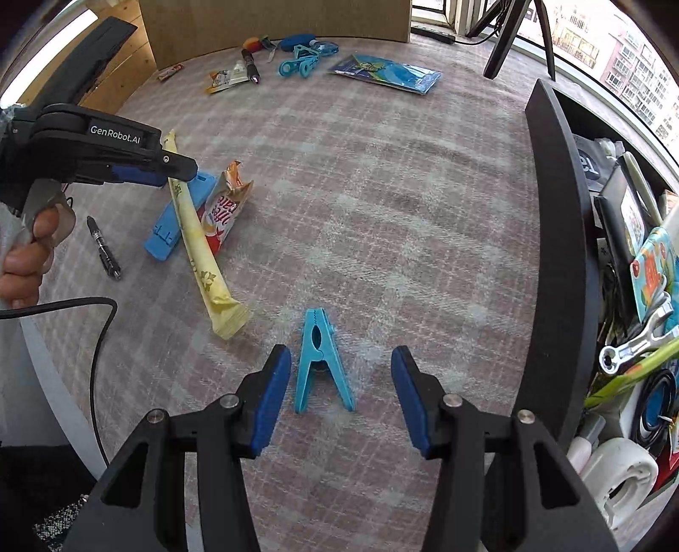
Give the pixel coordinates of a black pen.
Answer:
[104,249]

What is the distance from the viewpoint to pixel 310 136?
18.3cm

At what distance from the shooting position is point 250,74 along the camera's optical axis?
0.222 meters

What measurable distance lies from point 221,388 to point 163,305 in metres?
0.076

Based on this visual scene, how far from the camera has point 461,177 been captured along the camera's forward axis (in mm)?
159

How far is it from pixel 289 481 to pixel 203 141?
0.286 meters

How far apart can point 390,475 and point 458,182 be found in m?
0.188

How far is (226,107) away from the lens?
8.49 inches

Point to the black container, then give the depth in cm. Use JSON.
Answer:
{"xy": [556, 255], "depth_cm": 11.6}

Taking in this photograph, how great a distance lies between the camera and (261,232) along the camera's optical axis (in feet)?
0.531

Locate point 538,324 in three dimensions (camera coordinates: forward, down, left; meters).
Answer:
(0.120, 0.025, -0.117)

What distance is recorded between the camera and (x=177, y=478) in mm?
48

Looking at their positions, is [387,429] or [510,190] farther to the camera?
[510,190]

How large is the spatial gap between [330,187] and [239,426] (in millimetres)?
148

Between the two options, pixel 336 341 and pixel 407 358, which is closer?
pixel 407 358

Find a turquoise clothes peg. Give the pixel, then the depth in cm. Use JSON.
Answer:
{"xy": [324, 357], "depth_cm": 12.5}

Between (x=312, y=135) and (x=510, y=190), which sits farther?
(x=312, y=135)

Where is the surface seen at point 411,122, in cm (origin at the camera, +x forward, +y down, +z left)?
(17.8, -13.1, -5.7)

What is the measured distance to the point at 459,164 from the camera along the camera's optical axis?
162 millimetres

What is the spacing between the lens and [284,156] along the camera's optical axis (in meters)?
0.179
